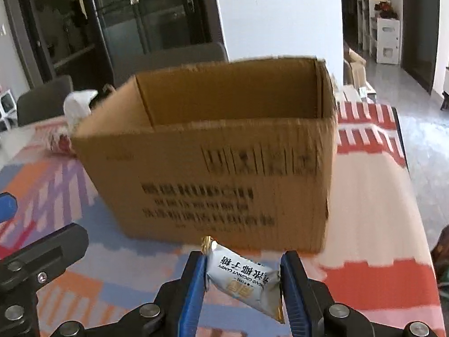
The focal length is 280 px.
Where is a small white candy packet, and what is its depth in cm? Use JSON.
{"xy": [245, 279], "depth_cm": 11.3}
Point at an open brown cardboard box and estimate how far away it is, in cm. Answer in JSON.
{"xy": [221, 162], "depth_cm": 19.9}
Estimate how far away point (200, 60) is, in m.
0.668
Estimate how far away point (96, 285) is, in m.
0.262
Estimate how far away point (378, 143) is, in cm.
38.4
